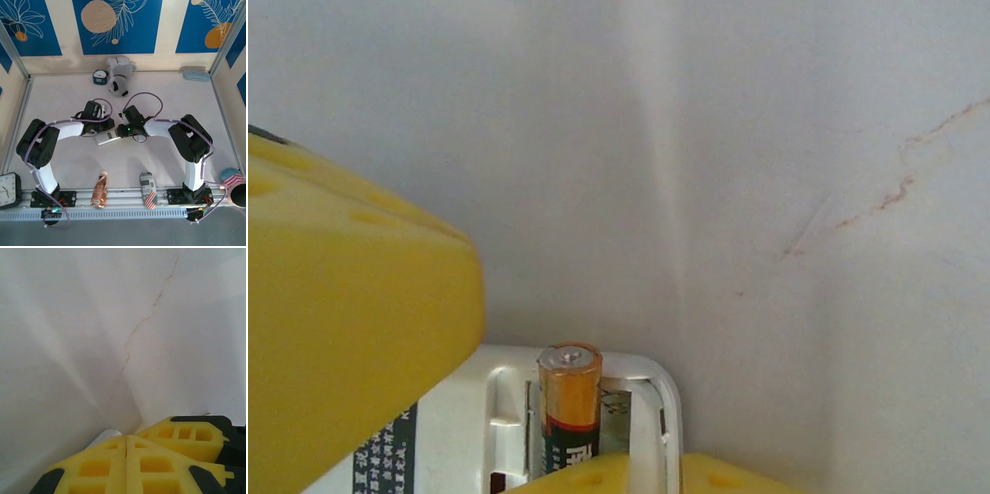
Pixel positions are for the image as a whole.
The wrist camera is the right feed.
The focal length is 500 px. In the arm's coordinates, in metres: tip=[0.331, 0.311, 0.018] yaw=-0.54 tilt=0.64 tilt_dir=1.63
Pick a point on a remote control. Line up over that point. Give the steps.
Remote control: at (438, 464)
Spot straight below the gripper: (657, 477)
Offset right in the picture ≈ -0.038 m
Offset up in the picture ≈ 0.002 m
Picture right, in the arm's axes = (cos(yaw), sin(yaw)) = (cos(-0.54), sin(-0.54)) = (0.858, -0.514)
Picture up, in the arm's axes = (-sin(yaw), cos(yaw)) = (0.514, 0.858)
Move = offset right × picture right + offset up × picture up = -0.038 × (0.858, -0.514) + 0.002 × (0.514, 0.858) = (-0.032, 0.021) m
New position = tip + move = (0.331, 0.311) + (-0.032, 0.021) = (0.299, 0.332) m
Length of the move = √((-0.032)² + 0.021²) = 0.038 m
Lined up to begin with (within 0.02 m)? 0.038 ≥ 0.02, so no
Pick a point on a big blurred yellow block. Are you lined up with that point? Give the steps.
Big blurred yellow block: at (350, 337)
Spot straight below the gripper: (657, 477)
Offset right in the picture ≈ -0.011 m
Offset up in the picture ≈ 0.027 m
Picture right, in the arm's axes = (cos(yaw), sin(yaw)) = (cos(-0.54), sin(-0.54)) = (0.858, -0.514)
Picture up, in the arm's axes = (-sin(yaw), cos(yaw)) = (0.514, 0.858)
Move = offset right × picture right + offset up × picture up = -0.011 × (0.858, -0.514) + 0.027 × (0.514, 0.858) = (0.004, 0.029) m
New position = tip + move = (0.331, 0.311) + (0.004, 0.029) = (0.335, 0.340) m
Length of the move = √(0.004² + 0.029²) = 0.029 m
Lined up (within 0.02 m)? 0.029 ≥ 0.02, so no
